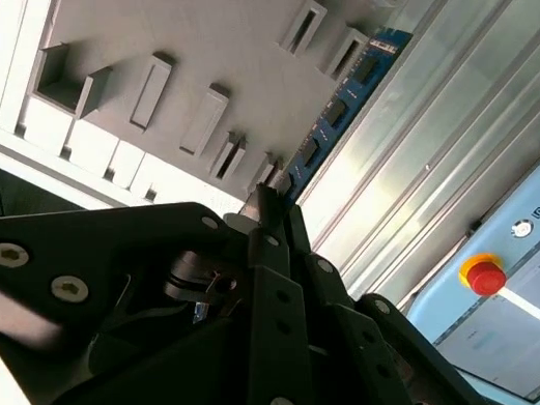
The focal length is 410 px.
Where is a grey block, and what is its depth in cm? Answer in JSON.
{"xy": [211, 108], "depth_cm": 31.3}
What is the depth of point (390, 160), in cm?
34.8
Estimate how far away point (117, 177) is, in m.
0.363
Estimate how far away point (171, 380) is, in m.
0.070
